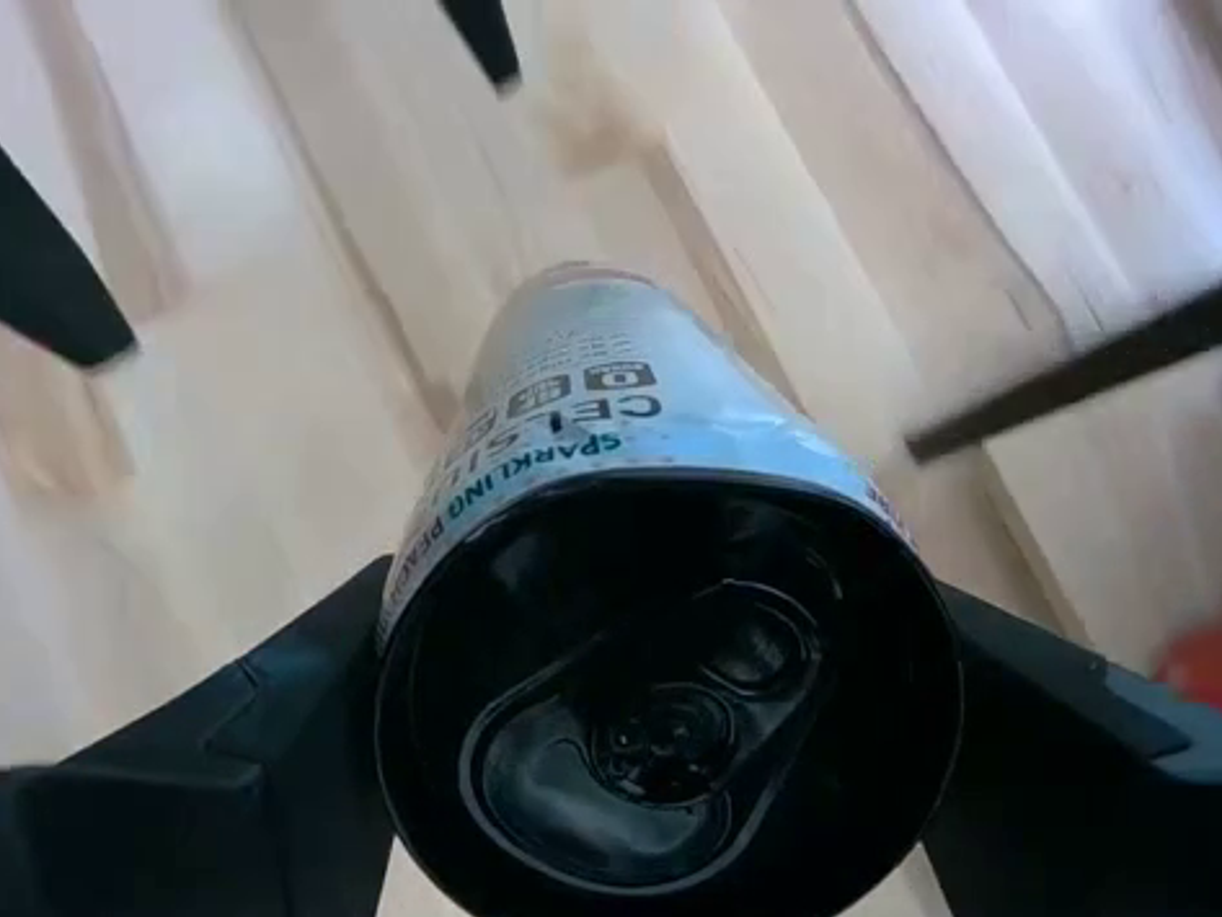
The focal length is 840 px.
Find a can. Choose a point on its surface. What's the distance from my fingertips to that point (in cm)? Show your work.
Where the fingertips would meet: at (664, 600), depth: about 10.9 cm
Can: at (673, 683), depth: about 7.9 cm
Ahead = object depth - fingertip depth = 7.9 - 10.9 = -3.0 cm
Right of the fingertips: about -0.2 cm
Down from the fingertips: about 0.3 cm
Distance = sqrt(ahead^2 + right^2 + down^2) = sqrt((-3.0)^2 + (-0.2)^2 + 0.3^2) = 3.0 cm
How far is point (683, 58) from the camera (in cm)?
31.4
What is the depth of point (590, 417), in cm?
7.8
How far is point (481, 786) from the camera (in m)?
0.08
